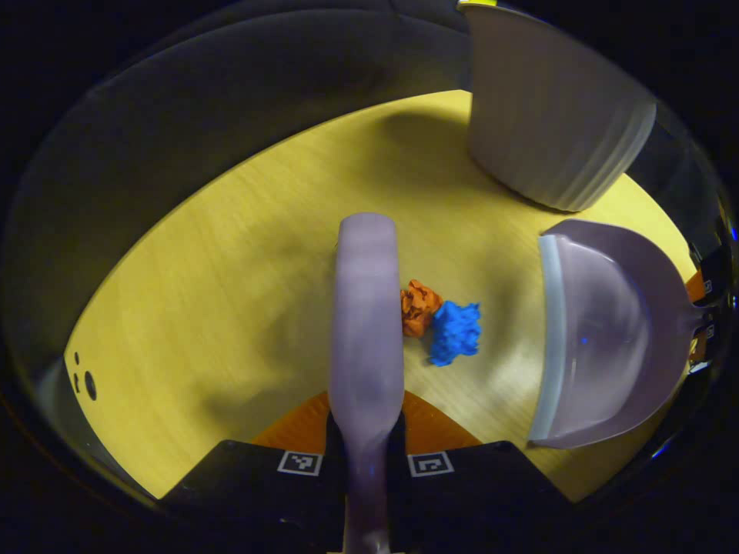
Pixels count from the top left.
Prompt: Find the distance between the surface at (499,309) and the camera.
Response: 6.5 inches.

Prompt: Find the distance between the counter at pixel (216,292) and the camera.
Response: 7.0 inches.

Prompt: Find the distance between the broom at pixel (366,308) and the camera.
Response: 5.0 inches.

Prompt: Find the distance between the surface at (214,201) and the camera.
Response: 9.1 inches.

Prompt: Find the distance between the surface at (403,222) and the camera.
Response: 7.9 inches.

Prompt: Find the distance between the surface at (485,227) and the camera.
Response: 7.8 inches.

